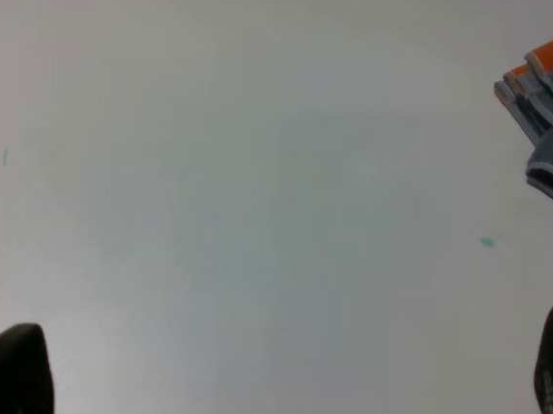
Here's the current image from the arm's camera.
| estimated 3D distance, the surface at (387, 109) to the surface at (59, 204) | 245mm. |
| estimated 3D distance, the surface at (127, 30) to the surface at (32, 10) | 80mm. |
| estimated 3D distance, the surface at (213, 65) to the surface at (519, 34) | 254mm. |
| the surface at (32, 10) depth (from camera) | 477mm. |
